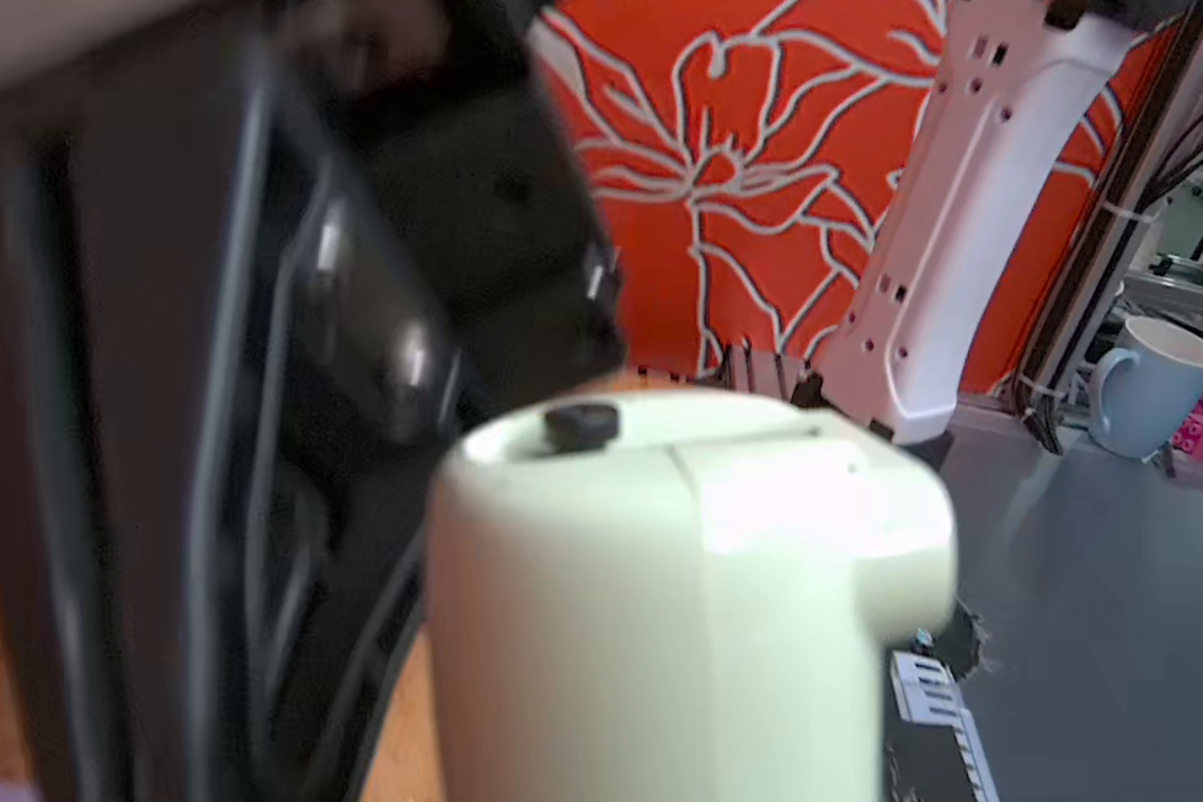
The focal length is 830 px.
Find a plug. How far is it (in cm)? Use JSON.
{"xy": [764, 454], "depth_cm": 6.5}
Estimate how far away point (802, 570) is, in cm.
6.2
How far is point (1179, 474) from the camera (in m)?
0.75
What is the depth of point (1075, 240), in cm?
69.8
